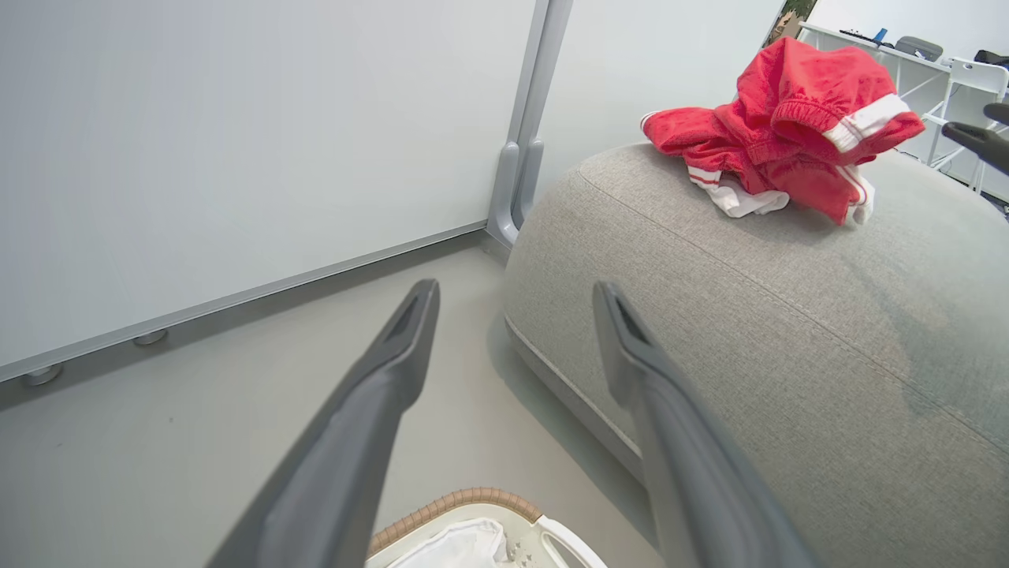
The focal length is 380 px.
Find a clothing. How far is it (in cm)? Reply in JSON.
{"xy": [817, 115], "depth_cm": 27.5}
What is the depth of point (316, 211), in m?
0.52
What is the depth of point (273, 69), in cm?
38.7
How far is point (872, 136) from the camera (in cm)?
26.5
